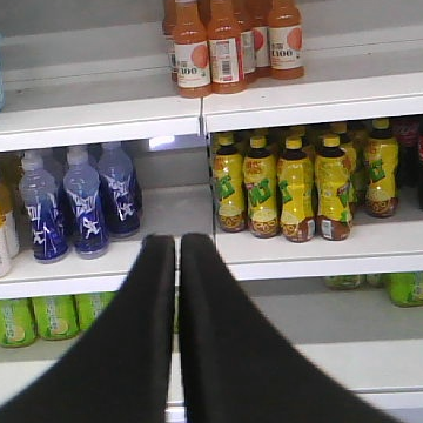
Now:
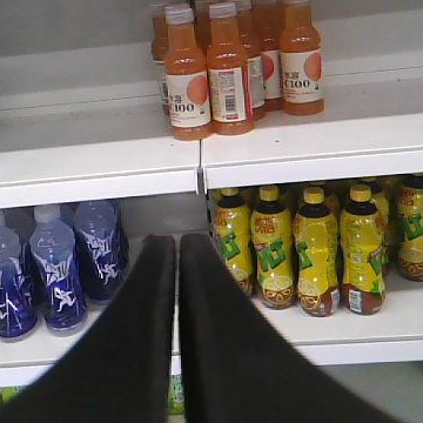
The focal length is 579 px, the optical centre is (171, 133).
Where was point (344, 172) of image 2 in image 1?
[320, 117]
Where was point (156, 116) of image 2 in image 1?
[166, 81]
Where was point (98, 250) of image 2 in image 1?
[117, 192]
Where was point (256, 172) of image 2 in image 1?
[247, 118]
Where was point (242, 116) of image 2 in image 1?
[236, 78]
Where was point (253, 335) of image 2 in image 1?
on the gripper
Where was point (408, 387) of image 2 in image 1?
[376, 311]
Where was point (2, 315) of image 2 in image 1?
[41, 241]
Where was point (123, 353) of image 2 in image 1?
on the gripper
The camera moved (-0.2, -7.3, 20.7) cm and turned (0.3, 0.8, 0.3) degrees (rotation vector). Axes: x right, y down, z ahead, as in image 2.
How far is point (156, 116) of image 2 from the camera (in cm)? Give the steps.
In image 1: (166, 81)
Lens distortion: small
Corrected for the turn = (166, 81) rotated by (-0.3, -0.8, -0.3) degrees = (158, 84)
Disparity in y = 84 - 116 = -32 px
Pixels from centre = 84 - 133 = -49 px
Depth = (focal length * move down - pixels from centre * move ahead) / disparity = (579 * (-7.3) - (-49) * 20.7) / (-32) = (-4226.7 - (-1014.3)) / (-32) = -3212.4 / (-32) = 100.4 cm
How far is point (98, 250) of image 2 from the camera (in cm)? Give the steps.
In image 1: (117, 192)
Lens distortion: small
Corrected for the turn = (117, 192) rotated by (-0.3, -0.8, -0.3) degrees = (109, 195)
Disparity in y = 195 - 250 = -55 px
Pixels from centre = 195 - 133 = 62 px
Depth = (focal length * move down - pixels from centre * move ahead) / disparity = (579 * (-7.3) - 62 * 20.7) / (-55) = (-4226.7 - 1283.4) / (-55) = -5510.1 / (-55) = 100.2 cm
